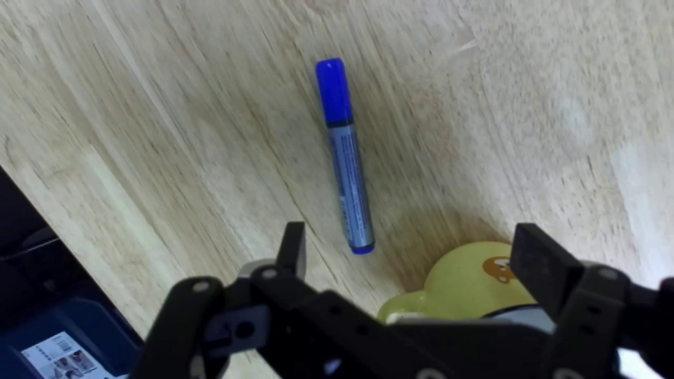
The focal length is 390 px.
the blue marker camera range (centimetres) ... 22.6
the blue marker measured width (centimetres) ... 1.7
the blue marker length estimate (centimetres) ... 12.7
